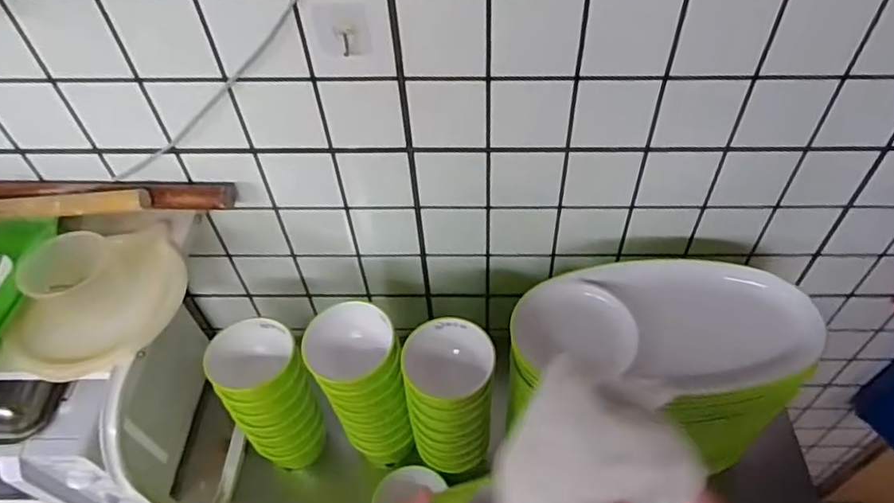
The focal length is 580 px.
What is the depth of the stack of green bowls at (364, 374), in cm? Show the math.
Opposite edges: (339, 303), (380, 467)
Actual size ≈ 23.4 cm
Size in pixels = √((380 - 339)² + (467 - 303)²) = 169 px
Distance from the camera = focal length · actual size / size in pixels = 580 · 23.4 / 169 = 80.3 cm
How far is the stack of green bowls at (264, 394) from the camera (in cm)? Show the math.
Opposite edges: (233, 323), (305, 468)
Actual size ≈ 23.1 cm
Size in pixels = √((305 - 233)² + (468 - 323)²) = 162 px
Distance from the camera = focal length · actual size / size in pixels = 580 · 23.1 / 162 = 82.7 cm
